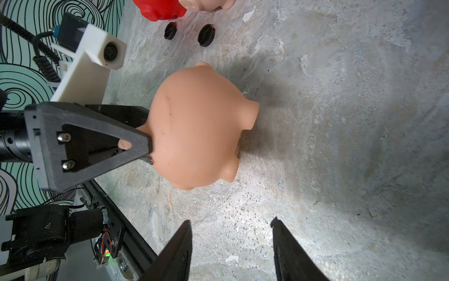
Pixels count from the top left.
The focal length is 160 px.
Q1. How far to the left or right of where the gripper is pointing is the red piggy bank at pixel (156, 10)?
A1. 139 millimeters to the left

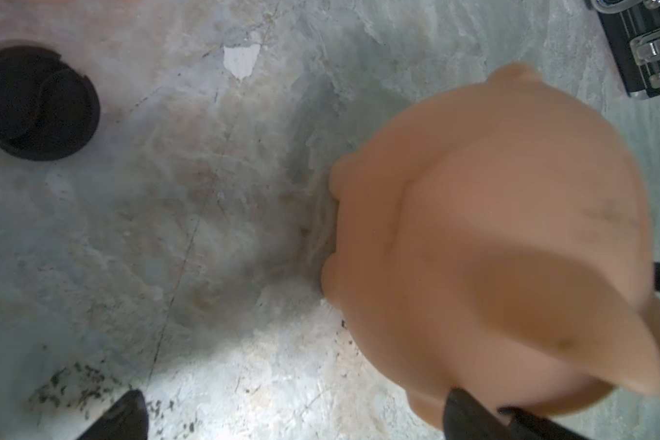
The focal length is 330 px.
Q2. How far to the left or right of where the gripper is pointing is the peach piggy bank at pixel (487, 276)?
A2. 57 millimeters to the right

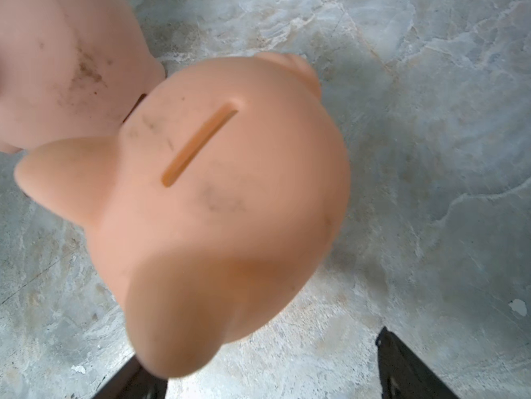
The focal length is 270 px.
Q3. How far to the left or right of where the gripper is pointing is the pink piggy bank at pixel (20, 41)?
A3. 116 millimeters to the left

